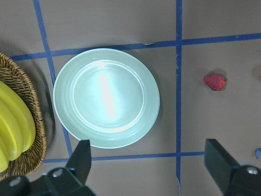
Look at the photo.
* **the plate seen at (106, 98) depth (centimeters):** 37
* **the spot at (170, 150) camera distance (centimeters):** 41
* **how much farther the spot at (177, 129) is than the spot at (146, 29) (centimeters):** 7
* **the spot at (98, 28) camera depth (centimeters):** 33
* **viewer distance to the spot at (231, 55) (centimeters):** 34
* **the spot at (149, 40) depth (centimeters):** 34
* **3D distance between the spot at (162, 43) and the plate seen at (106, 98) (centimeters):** 15
